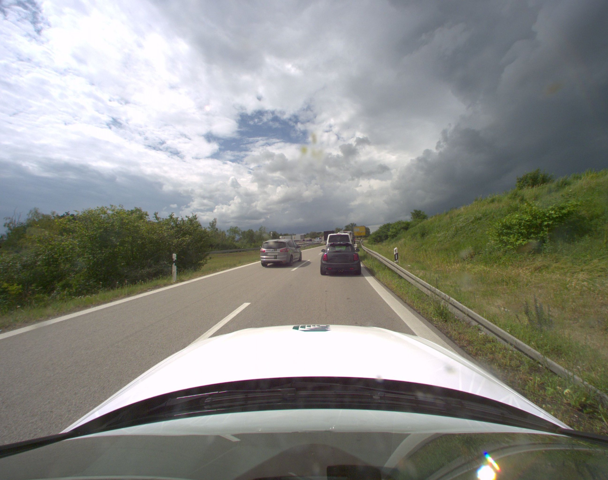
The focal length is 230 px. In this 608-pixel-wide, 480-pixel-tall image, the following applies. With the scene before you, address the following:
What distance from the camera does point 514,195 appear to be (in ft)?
66.8

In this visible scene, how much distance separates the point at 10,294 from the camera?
8.74m

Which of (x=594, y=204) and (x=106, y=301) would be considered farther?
(x=594, y=204)

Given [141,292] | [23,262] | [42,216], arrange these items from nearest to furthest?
[141,292] → [23,262] → [42,216]

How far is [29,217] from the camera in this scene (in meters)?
42.9

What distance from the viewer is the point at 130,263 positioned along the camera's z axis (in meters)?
14.3

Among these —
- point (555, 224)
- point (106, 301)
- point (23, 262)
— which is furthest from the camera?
point (23, 262)

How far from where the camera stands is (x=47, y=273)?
35.6 feet

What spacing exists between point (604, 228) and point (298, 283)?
11735mm

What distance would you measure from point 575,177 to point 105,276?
33.4 metres

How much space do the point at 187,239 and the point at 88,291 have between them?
18.5 ft

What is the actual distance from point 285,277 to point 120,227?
388 inches

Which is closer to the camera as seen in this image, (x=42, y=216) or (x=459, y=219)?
(x=459, y=219)

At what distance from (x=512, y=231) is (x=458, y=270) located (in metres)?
4.00

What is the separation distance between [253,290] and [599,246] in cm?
1236

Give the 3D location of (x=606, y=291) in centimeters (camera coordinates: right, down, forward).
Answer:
(591, 103, 451)

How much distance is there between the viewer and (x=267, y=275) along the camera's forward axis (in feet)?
32.7

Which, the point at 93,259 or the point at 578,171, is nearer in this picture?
the point at 93,259

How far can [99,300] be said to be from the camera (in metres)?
6.12

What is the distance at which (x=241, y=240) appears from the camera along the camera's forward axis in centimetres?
7984

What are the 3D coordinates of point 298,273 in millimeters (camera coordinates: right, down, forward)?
(-440, 1580, 10415)

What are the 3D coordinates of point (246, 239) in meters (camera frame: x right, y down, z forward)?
(-21.38, 0.38, 78.47)

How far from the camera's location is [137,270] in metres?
13.3
